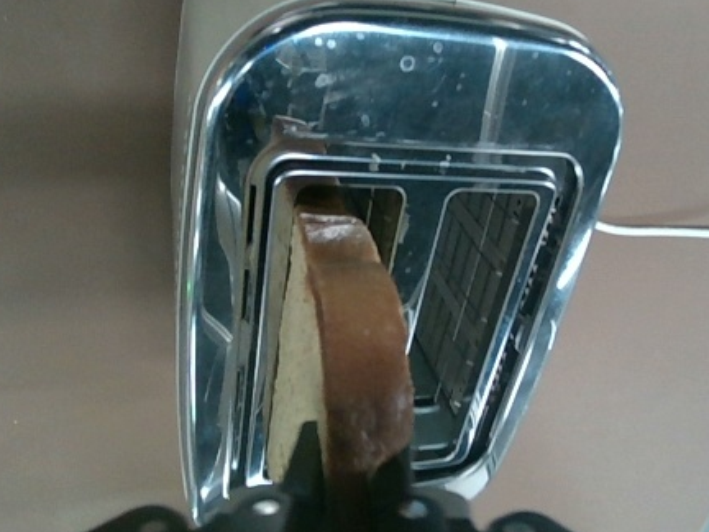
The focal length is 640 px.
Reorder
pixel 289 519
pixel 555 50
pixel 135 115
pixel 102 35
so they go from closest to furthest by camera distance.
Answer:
1. pixel 289 519
2. pixel 555 50
3. pixel 102 35
4. pixel 135 115

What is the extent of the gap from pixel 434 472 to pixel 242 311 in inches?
5.49

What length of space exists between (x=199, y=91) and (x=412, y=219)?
3.16 inches

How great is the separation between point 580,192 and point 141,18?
24.1 cm

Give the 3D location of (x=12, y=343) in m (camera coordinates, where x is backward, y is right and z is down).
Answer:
(-0.418, -0.215, 0.049)

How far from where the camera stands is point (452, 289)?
0.287m

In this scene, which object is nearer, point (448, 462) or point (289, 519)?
point (289, 519)

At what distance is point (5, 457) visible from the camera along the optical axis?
467 mm

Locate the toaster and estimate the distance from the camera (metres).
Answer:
(397, 247), 0.224 metres

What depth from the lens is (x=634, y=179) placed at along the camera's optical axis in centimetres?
47.3

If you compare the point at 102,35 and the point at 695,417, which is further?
the point at 695,417

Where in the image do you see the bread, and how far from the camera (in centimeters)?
[350, 345], 13.8 centimeters

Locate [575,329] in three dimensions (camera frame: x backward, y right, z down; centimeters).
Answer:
(-54.8, 19.4, 5.5)

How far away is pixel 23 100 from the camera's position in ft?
1.115

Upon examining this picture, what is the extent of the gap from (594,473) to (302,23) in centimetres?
64.8

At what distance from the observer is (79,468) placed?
1.609ft

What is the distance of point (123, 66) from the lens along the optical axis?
1.121 ft

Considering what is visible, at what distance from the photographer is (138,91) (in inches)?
13.80

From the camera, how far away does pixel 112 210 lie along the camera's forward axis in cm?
38.5
